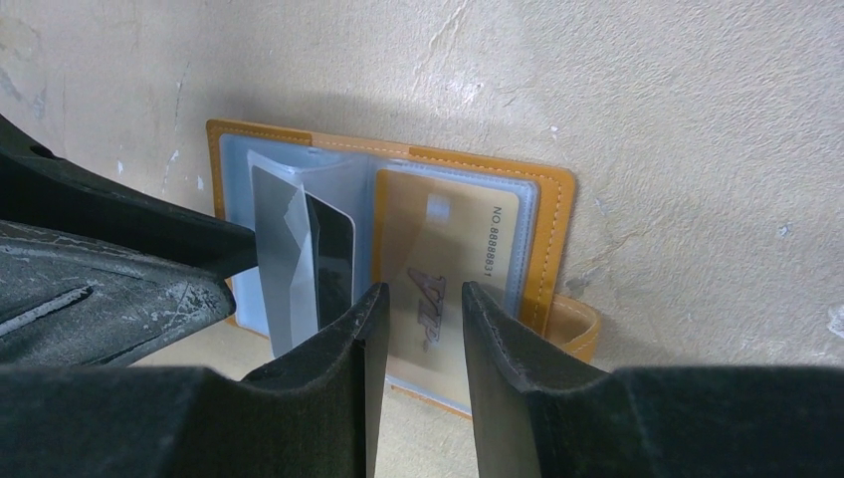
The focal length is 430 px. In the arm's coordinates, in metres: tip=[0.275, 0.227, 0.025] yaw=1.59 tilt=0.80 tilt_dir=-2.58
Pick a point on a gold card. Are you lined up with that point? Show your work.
Gold card: pixel (444, 219)
Spot straight below the gripper: (445, 278)
Gap right in the picture: about -0.001 m
Gap up in the picture: about 0.022 m
Picture right, in the arm's axes = (cos(yaw), sin(yaw)) = (cos(1.59), sin(1.59)) = (-0.019, 1.000)
Picture up, in the arm's axes = (-sin(yaw), cos(yaw)) = (-1.000, -0.019)
Move = gap right * picture right + gap up * picture up = -0.001 * (-0.019, 1.000) + 0.022 * (-1.000, -0.019) = (-0.022, -0.001) m
Target = tip + move = (0.275, 0.227) + (-0.022, -0.001) = (0.253, 0.226) m
Length of the move = sqrt((-0.022)^2 + (-0.001)^2) = 0.022 m
Lined up (within 0.02 m)? 0.022 >= 0.02, so no
